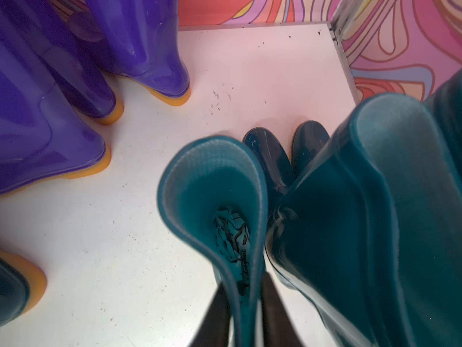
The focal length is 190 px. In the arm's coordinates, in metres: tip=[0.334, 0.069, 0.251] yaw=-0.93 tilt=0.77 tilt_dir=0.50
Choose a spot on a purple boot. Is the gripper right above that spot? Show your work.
Purple boot: at (38, 142)
Where the gripper would land: (229, 250)
Gap right in the picture ≈ -0.245 m
Gap up in the picture ≈ 0.124 m
Picture right, in the arm's axes = (cos(yaw), sin(yaw)) = (cos(-0.93), sin(-0.93)) = (0.598, -0.802)
Picture up, in the arm's axes = (-sin(yaw), cos(yaw)) = (0.802, 0.598)
Move = gap right × picture right + gap up × picture up = -0.245 × (0.598, -0.802) + 0.124 × (0.802, 0.598) = (-0.047, 0.271) m
Goal = tip + move = (0.334, 0.069) + (-0.047, 0.271) = (0.287, 0.340) m
Length of the move = √((-0.047)² + 0.271²) = 0.275 m
Lined up (within 0.02 m)? 0.275 ≥ 0.02, so no
